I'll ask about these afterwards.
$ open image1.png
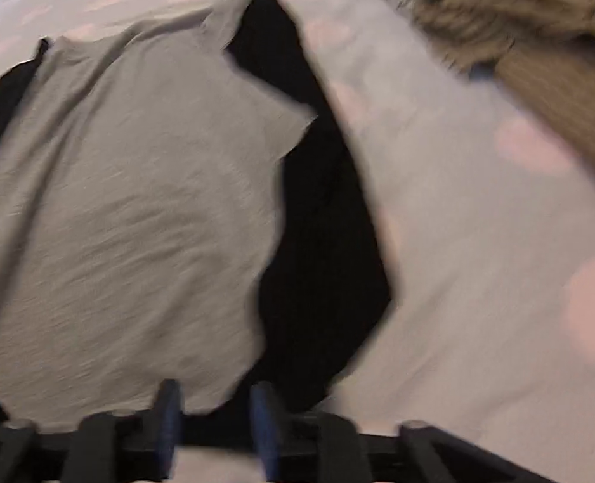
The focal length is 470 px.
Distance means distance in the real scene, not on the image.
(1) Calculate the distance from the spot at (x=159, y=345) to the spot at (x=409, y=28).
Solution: 41.0 cm
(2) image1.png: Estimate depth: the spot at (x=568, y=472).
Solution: 18.2 cm
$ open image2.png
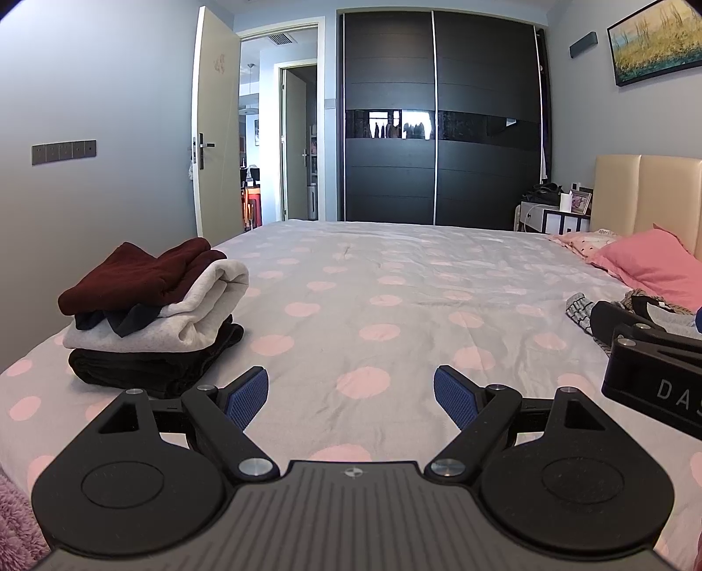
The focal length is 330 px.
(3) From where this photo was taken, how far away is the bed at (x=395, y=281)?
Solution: 84.3 cm
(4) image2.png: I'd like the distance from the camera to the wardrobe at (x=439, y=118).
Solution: 226.3 cm
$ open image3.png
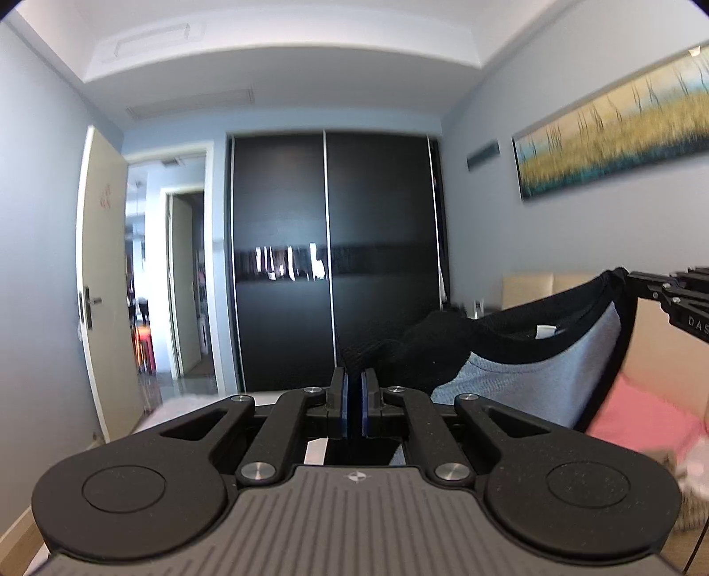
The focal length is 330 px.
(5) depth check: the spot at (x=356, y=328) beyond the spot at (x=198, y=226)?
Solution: no
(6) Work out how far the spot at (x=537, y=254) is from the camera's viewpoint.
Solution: 163.5 cm
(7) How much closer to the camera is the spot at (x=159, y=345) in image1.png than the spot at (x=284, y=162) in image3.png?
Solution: 219.6 cm
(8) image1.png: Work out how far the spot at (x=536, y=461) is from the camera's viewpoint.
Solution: 18.9 cm
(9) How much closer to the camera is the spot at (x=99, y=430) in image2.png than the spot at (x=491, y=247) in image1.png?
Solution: 20.9 cm
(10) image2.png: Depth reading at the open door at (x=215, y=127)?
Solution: 207.1 cm
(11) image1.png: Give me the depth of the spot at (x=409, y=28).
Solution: 46.5 cm
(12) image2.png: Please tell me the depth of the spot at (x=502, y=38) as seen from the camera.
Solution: 188.5 cm
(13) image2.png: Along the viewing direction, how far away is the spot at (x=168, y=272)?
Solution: 39.2 cm
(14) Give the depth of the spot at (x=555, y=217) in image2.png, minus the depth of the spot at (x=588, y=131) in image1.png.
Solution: 137.6 cm
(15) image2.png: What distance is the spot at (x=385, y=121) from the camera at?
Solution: 235.3 cm
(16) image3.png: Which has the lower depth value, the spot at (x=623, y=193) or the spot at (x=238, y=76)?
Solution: the spot at (x=623, y=193)
